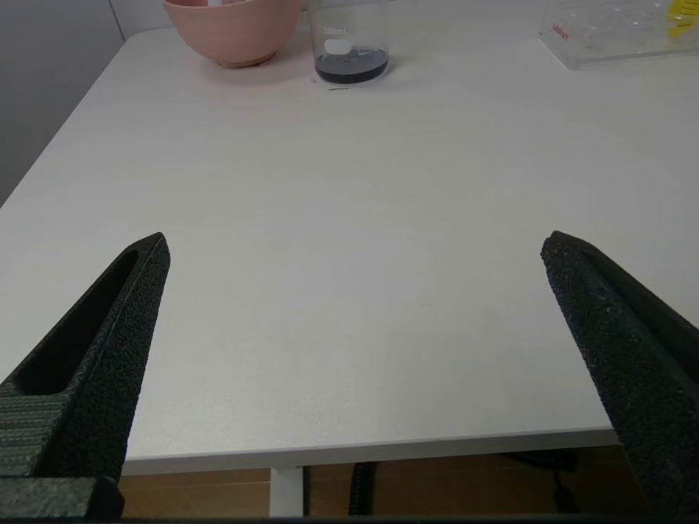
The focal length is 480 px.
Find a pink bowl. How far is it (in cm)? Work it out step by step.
Position in the image: (236, 32)
Opposite edges: (180, 33), (291, 33)
Size in the image = 291 − 180 = 111 px
Physical size ≈ 11.4 cm
Depth = focal length × physical size ÷ size in the image = 480 × 11.4 ÷ 111 = 49.3 cm
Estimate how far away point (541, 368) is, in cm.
23.0
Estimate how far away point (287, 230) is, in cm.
32.0
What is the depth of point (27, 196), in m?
0.383
